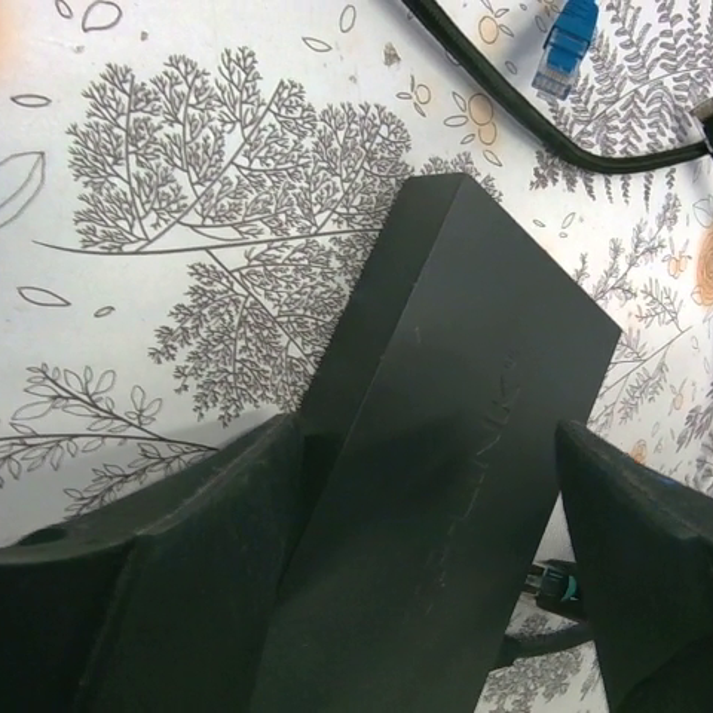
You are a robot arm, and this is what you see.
Which side would I find the blue plug at (568, 43) on relative to my fingers, left or right? Answer: right
Approach-axis distance from fingertips to the blue plug at (568, 43), please. Roughly is fine. Answer: about 4 in
